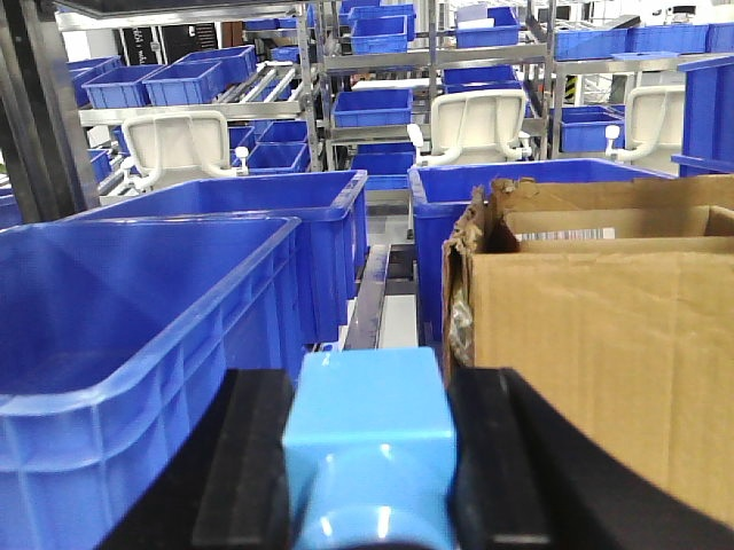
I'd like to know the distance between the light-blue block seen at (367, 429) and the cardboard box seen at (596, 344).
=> 26.1 centimeters
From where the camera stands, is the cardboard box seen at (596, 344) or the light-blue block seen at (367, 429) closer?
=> the light-blue block
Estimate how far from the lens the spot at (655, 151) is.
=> 223.9 centimeters
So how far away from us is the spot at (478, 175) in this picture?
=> 99.7 centimeters
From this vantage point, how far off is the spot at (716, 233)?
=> 55.6 centimeters
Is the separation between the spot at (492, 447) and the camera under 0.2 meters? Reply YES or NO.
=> YES
